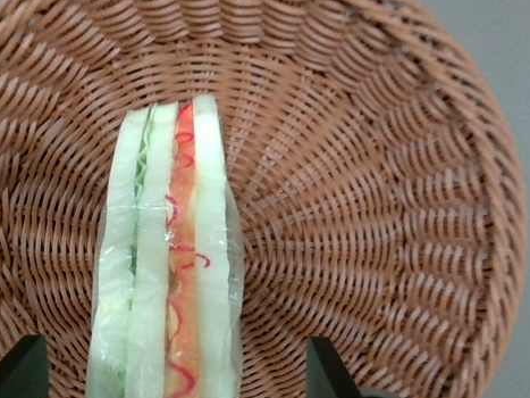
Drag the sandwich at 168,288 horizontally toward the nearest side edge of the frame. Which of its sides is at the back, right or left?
right

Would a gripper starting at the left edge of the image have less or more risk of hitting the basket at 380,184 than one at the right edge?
less

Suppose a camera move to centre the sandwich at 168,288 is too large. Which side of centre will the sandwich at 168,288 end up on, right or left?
right

